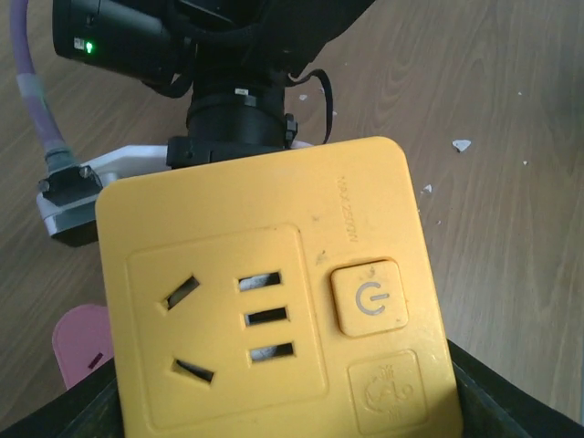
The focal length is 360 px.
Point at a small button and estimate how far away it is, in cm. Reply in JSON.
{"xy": [368, 291], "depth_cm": 6.5}
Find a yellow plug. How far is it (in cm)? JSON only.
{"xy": [272, 303], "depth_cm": 6.4}
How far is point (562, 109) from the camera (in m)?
0.354
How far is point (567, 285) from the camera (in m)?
0.278
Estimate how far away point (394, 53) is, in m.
0.362
